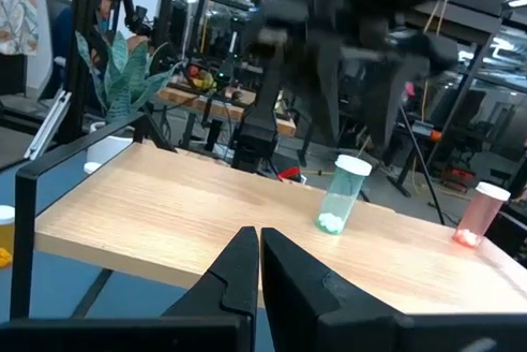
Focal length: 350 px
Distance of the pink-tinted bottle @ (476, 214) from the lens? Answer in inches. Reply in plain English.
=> The pink-tinted bottle @ (476, 214) lies at roughly 13.2 in from the camera.
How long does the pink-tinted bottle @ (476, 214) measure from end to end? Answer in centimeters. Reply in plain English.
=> At its longest, the pink-tinted bottle @ (476, 214) measures roughly 6.5 cm.
